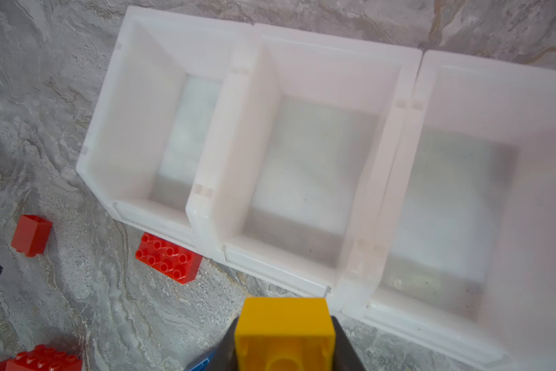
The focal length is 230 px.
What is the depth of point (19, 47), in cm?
33.5
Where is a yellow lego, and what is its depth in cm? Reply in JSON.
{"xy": [284, 329], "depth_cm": 7.3}
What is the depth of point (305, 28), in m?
0.249
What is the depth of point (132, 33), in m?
0.198
